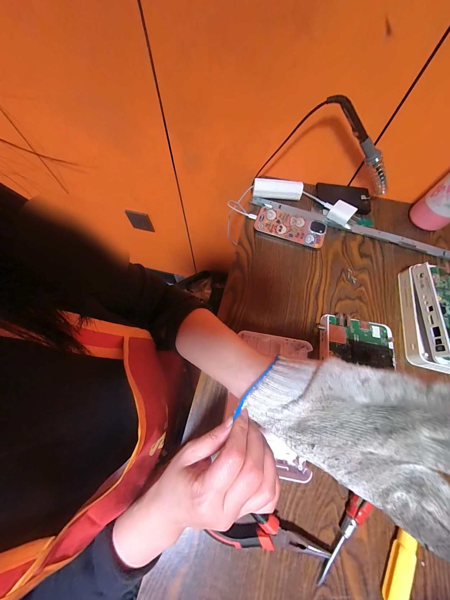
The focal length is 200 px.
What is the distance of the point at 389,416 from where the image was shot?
0.16m

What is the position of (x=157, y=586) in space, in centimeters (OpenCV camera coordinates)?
(-7.7, 32.7, 23.2)

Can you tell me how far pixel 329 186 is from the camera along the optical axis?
465mm

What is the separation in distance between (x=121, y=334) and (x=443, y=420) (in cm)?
26.3

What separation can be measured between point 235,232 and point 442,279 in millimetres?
494

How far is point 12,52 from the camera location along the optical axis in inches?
14.08

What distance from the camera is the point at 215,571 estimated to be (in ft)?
0.78

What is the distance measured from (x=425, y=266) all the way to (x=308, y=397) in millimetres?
362

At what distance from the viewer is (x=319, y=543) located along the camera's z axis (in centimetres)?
24.7

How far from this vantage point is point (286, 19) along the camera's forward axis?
0.23 m

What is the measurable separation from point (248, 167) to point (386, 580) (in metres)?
0.77

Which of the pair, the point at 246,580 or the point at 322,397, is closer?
the point at 322,397

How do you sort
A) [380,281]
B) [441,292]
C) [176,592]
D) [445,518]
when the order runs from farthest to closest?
[380,281]
[441,292]
[176,592]
[445,518]

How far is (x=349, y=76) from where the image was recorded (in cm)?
41.2

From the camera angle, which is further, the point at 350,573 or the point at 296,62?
the point at 296,62

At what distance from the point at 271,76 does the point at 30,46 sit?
418 mm

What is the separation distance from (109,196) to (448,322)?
3.046ft

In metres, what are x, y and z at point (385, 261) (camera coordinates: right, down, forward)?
(0.323, -0.078, 0.409)

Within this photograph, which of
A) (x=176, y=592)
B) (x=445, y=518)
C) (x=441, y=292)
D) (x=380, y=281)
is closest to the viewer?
(x=445, y=518)

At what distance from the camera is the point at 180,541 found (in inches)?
9.78

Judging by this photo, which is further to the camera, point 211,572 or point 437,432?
point 211,572

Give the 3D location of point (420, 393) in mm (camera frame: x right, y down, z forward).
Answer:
(126, 60, 131)

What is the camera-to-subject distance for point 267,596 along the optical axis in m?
0.23
